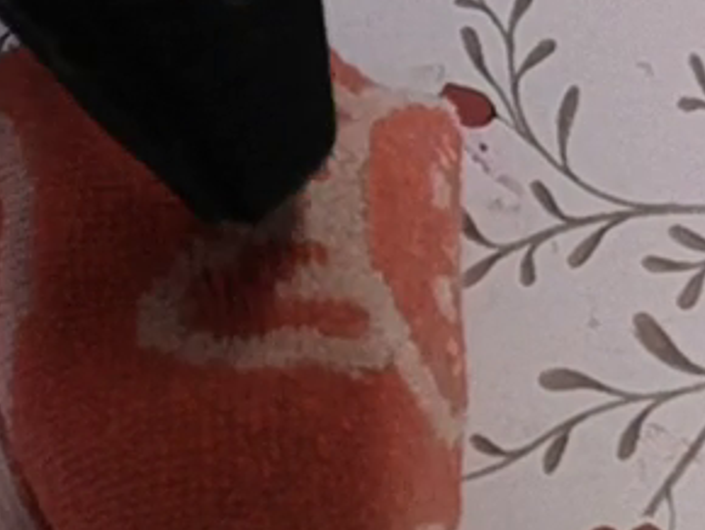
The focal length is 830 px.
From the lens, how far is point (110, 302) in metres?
0.082

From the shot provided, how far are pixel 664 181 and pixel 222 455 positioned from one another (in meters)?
0.084

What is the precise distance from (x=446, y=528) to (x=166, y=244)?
0.158 ft

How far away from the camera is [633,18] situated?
0.133 m

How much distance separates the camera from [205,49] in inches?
2.28

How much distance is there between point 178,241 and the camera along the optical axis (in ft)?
0.275

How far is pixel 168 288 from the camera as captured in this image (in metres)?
0.083

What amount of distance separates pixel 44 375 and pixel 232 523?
25 millimetres

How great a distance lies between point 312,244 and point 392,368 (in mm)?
15

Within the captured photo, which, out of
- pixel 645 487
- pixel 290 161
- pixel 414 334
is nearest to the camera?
pixel 290 161

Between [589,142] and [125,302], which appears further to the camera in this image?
[589,142]

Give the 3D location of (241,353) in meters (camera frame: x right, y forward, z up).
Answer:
(-0.011, 0.080, -0.009)

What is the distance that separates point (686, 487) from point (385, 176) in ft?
0.204

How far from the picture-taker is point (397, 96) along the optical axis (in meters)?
0.103

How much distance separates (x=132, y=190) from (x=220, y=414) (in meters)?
0.025

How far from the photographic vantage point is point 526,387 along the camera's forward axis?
120 mm

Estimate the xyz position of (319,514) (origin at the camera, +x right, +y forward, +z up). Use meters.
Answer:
(-0.003, 0.075, -0.023)

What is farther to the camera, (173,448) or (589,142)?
(589,142)

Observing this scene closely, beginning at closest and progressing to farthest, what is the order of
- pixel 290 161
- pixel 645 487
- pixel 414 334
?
pixel 290 161
pixel 414 334
pixel 645 487

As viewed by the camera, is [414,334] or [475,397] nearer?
[414,334]

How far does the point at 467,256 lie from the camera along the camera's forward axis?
0.421ft

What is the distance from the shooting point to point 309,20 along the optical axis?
0.068 metres

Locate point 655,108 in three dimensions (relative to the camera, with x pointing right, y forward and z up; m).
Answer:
(0.049, 0.127, 0.025)
